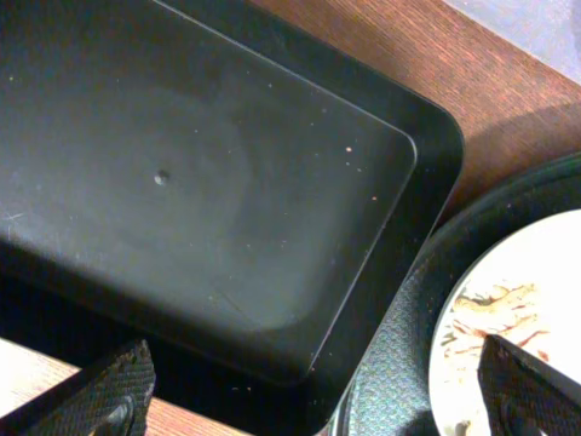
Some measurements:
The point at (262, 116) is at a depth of 21.8 cm.
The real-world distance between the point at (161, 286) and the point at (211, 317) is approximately 3.3 cm.
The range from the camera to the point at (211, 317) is 23.2 cm.
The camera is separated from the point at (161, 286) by 22.9 cm.
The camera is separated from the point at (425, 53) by 21.8 cm.
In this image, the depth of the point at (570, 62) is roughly 21.8 cm.
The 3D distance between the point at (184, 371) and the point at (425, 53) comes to 22.4 cm.
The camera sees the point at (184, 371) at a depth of 22.1 cm.
